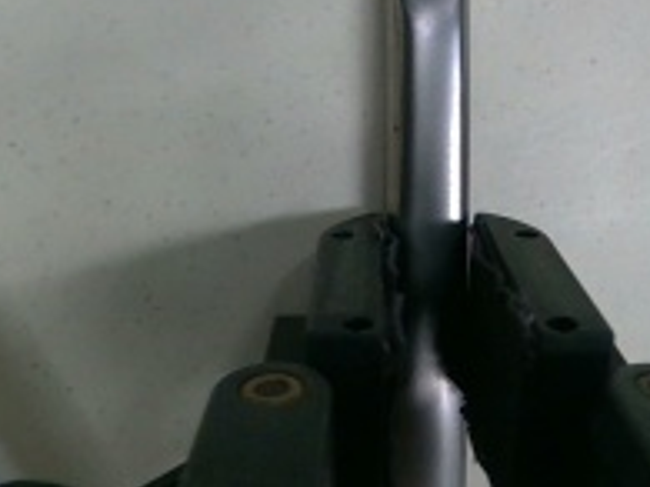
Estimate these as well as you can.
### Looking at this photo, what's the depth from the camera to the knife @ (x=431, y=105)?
about 8.9 cm

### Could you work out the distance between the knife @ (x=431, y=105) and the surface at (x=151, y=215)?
about 4.1 cm

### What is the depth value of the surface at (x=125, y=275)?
about 10.2 cm

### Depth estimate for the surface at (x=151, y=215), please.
about 10.2 cm

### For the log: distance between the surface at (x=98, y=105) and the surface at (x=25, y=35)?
about 1.2 cm

